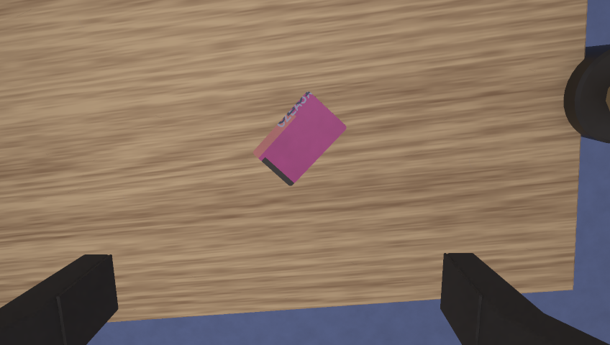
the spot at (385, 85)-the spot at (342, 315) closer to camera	spot at (385, 85)
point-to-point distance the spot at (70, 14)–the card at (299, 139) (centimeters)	25.5
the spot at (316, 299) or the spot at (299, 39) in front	spot at (299, 39)
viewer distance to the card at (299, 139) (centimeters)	38.7
